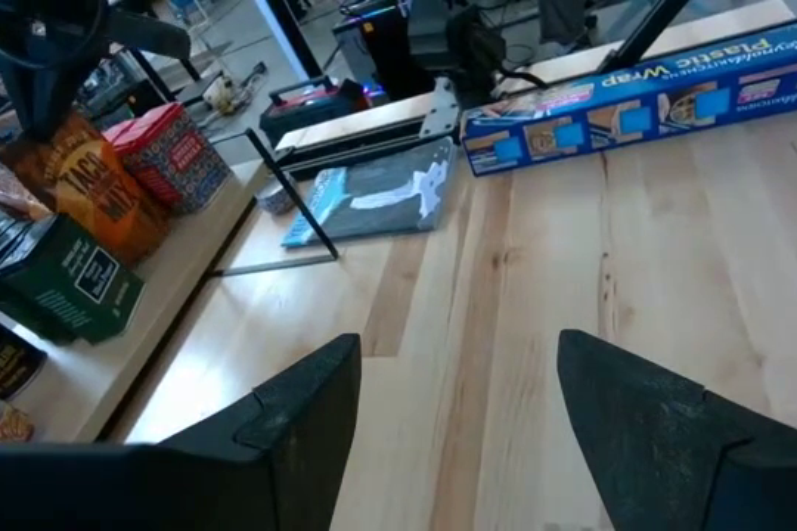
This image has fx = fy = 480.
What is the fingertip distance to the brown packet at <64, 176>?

361 millimeters

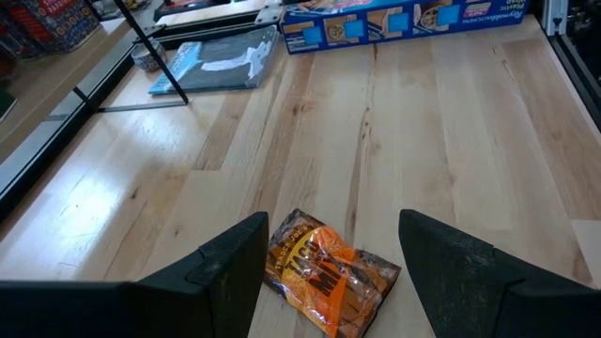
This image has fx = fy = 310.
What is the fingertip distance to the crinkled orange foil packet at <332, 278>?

160 millimeters

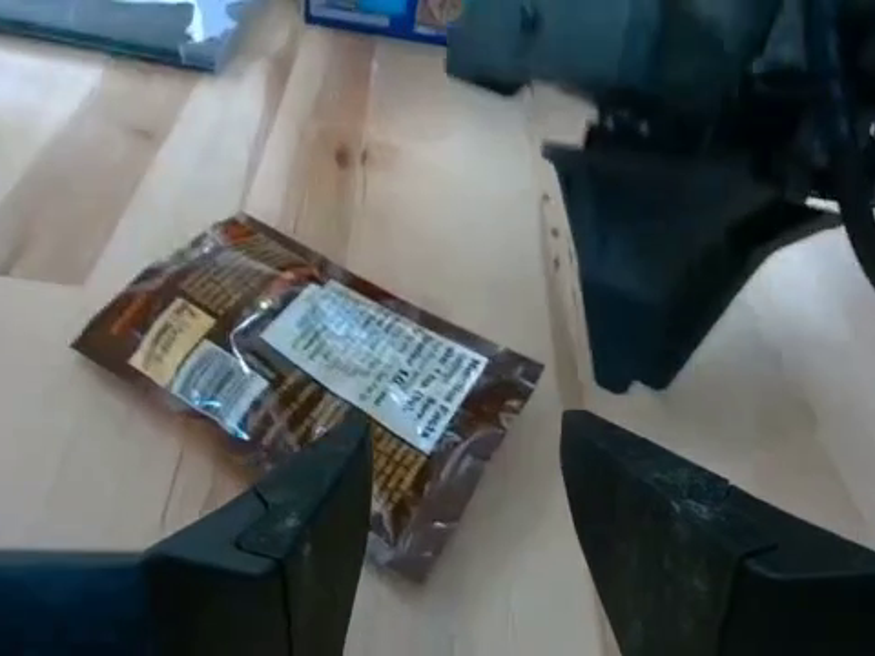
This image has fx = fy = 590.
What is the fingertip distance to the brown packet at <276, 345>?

91 millimeters

